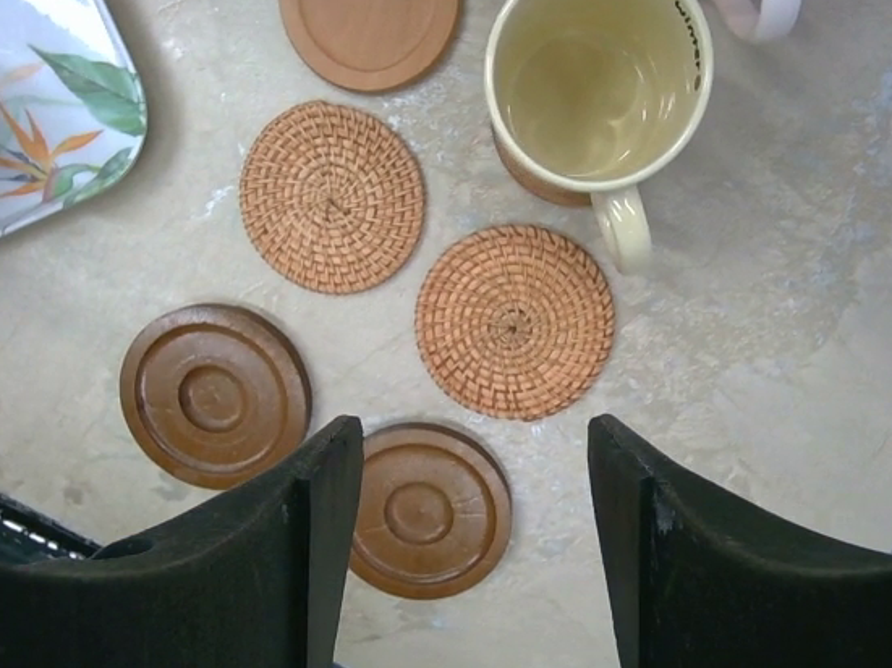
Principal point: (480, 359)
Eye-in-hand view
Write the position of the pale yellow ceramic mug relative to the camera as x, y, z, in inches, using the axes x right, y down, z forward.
(2.2, -5.5, 12.2)
